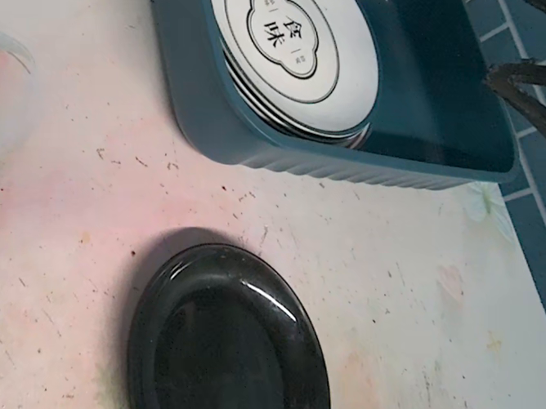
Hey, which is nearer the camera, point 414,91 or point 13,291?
Point 13,291
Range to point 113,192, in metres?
0.333 m
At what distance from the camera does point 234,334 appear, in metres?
0.351 m
